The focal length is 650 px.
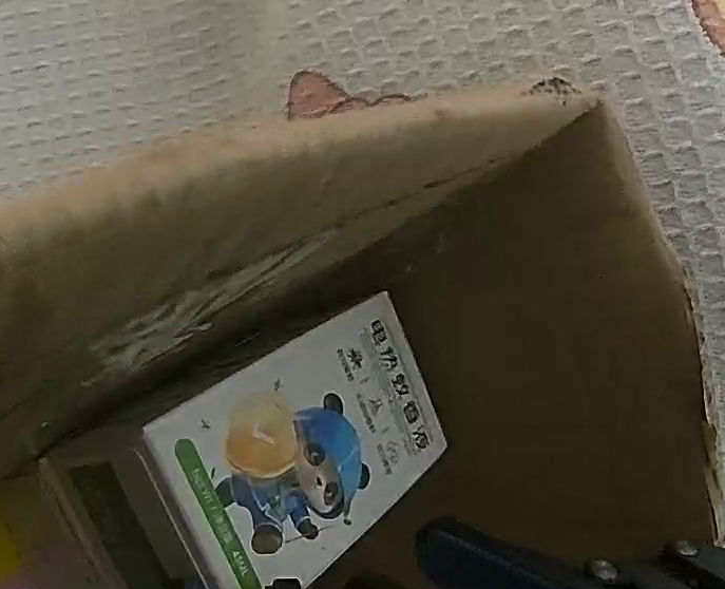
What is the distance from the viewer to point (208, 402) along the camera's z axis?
0.12 meters

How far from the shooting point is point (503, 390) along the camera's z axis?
0.17 metres

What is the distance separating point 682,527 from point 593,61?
128 mm

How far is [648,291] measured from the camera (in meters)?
0.14

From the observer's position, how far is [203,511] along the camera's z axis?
108 mm

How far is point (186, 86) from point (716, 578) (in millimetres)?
238

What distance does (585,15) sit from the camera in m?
0.17

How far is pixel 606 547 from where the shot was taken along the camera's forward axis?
0.551ft

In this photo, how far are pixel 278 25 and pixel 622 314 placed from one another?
0.509 ft

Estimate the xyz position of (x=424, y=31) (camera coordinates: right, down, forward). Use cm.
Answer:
(2.3, -8.6, 20.0)

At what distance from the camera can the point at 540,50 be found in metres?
0.18

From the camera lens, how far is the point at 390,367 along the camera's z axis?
15.9 centimetres

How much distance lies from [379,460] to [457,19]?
13.6cm

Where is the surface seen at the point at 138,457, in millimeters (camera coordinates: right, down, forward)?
(-39, 28, 105)

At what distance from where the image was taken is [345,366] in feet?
0.48

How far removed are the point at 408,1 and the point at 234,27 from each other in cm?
7.2

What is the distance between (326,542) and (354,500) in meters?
0.01

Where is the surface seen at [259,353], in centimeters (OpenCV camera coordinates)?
(-2.1, 1.2, 13.3)
